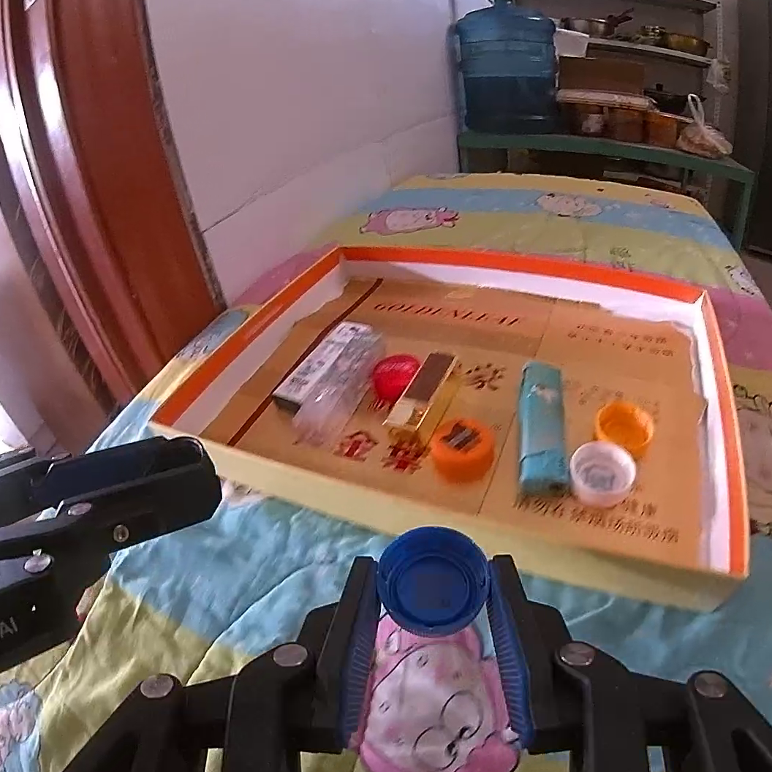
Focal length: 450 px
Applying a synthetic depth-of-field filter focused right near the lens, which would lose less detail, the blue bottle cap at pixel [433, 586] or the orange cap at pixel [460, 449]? The blue bottle cap.
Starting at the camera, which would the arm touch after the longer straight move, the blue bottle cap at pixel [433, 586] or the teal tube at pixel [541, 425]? The teal tube.
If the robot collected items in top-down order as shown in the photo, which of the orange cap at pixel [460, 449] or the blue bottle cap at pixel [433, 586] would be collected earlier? The orange cap.
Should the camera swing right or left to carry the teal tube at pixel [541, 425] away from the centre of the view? Left.
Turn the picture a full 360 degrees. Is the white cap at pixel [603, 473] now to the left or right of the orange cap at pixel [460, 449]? Right.
